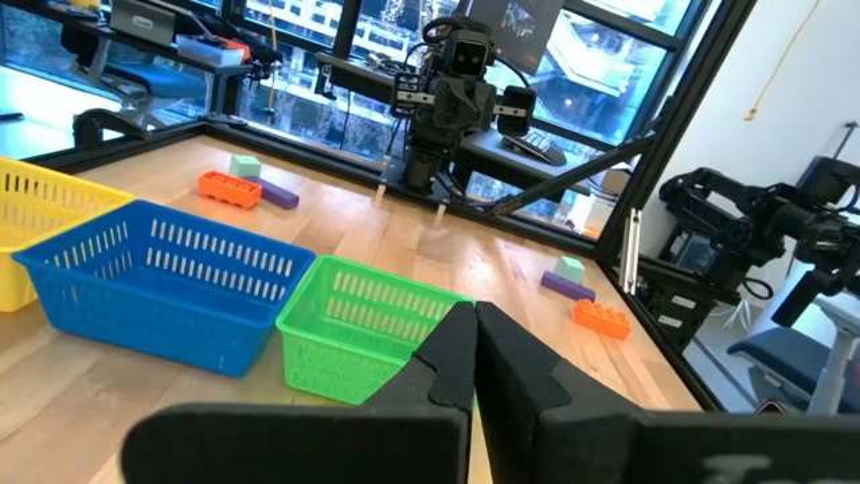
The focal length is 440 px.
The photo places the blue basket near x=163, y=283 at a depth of 361 mm.
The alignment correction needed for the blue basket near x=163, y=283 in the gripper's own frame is 238 mm left and 97 mm down.
